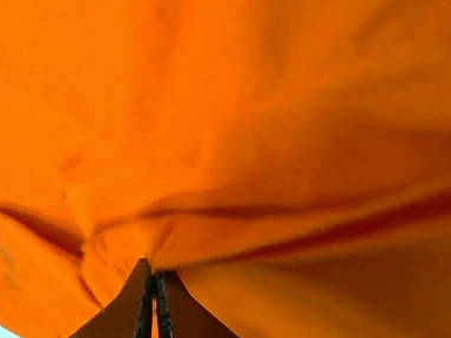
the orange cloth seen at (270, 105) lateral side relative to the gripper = Right
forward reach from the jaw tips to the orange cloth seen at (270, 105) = 19mm
